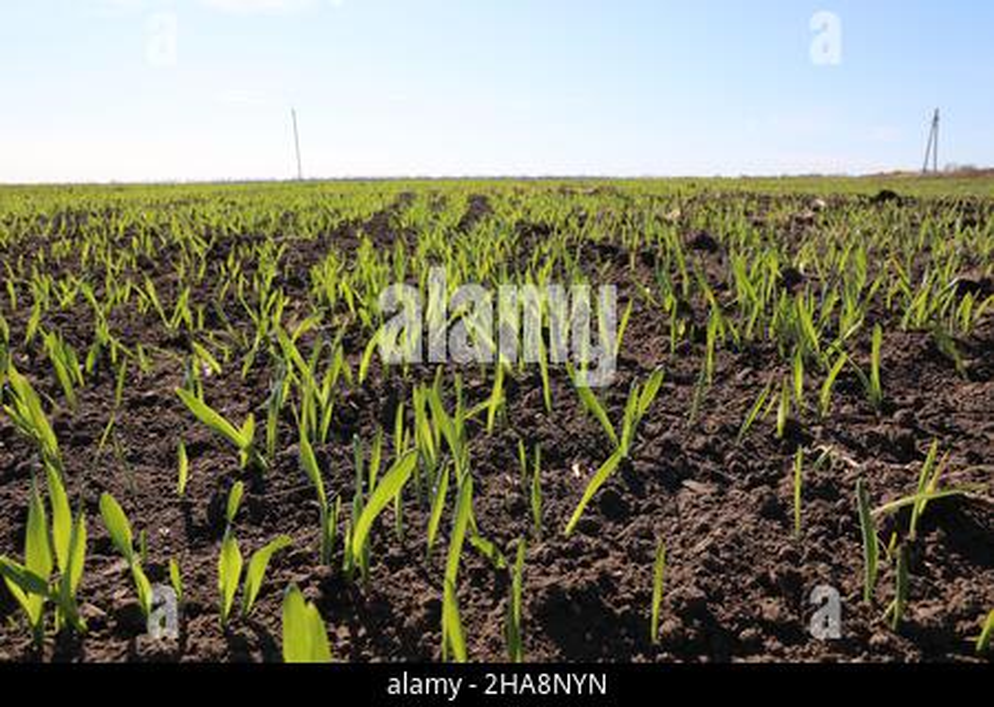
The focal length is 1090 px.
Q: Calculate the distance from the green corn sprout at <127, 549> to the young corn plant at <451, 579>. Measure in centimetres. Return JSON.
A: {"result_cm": 19.3}
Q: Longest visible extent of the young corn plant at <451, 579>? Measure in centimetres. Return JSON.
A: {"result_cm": 8.8}
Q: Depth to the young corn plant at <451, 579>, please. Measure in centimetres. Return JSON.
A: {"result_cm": 53.3}
